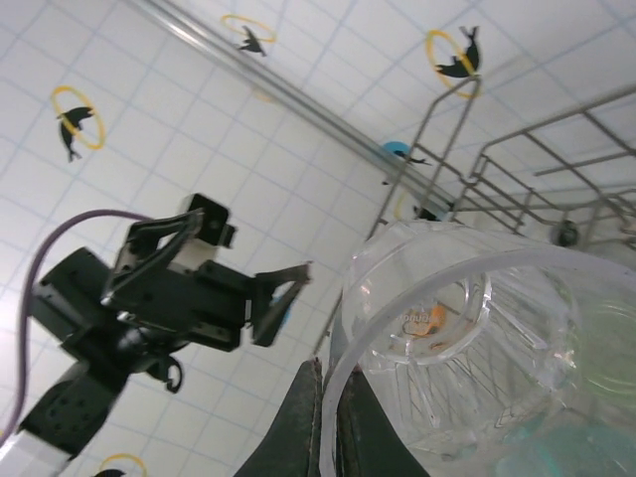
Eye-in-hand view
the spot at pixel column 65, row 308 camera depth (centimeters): 32.7
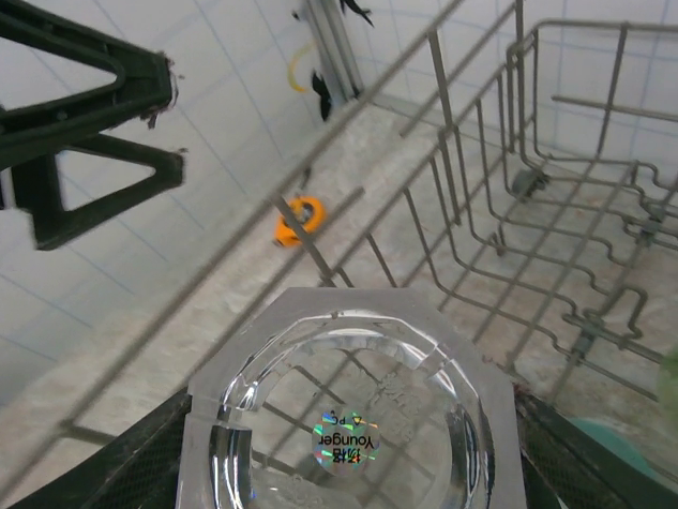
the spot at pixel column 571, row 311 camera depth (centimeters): 34.4
